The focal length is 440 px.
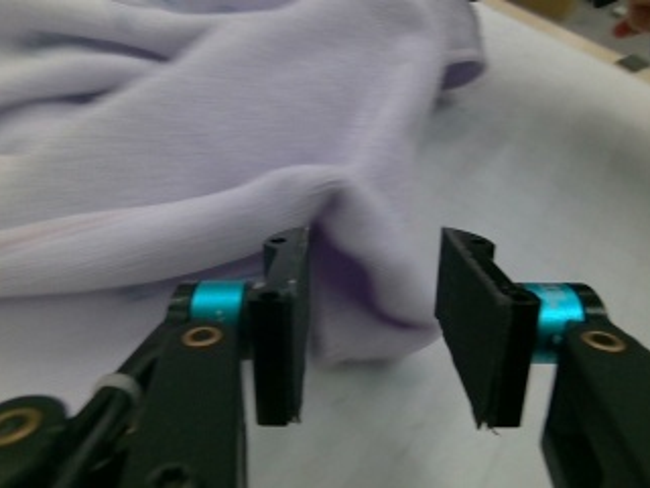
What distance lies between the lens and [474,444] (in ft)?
0.454

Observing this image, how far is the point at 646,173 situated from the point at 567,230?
100mm

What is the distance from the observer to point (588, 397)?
61mm

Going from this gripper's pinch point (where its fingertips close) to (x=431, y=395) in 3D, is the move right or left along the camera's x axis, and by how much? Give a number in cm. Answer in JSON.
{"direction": "right", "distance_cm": 2.4}

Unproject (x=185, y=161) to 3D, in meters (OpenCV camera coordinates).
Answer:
(-0.049, -0.029, 0.156)

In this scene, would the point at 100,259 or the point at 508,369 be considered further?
the point at 100,259

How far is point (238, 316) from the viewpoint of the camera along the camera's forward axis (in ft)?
0.255

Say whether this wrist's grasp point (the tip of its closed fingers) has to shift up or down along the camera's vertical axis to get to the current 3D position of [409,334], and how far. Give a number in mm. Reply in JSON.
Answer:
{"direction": "down", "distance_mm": 22}

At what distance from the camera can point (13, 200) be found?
124 mm

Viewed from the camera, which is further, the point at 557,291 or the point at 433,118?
the point at 433,118

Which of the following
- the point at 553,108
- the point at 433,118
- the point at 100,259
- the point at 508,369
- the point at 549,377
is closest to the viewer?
the point at 508,369

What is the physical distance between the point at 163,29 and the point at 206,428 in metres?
0.184

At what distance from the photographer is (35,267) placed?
10.6cm

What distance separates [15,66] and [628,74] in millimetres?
433

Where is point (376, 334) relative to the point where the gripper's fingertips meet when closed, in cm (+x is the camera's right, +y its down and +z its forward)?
(0.5, 2.1, 2.6)

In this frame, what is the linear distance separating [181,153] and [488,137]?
0.183 metres

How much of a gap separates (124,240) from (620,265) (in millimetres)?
215

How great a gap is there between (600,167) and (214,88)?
0.228 meters

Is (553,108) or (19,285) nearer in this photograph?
(19,285)

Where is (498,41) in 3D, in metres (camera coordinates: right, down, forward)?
(0.142, -0.165, 0.356)

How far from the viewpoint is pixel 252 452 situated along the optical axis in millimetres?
125

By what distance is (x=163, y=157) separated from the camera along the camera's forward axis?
0.497 ft

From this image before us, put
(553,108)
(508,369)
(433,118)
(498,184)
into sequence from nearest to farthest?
(508,369) → (498,184) → (433,118) → (553,108)

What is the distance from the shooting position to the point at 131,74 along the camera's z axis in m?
0.183

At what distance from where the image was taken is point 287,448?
128 mm

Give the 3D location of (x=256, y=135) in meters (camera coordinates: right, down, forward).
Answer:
(-0.026, -0.041, 0.169)

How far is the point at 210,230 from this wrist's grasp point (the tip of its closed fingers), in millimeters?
44
